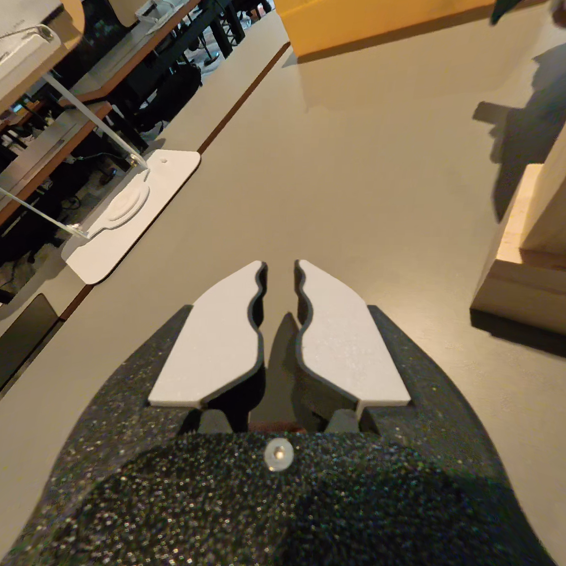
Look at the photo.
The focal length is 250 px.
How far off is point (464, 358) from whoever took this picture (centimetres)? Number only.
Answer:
12.7
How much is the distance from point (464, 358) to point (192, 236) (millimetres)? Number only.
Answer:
255
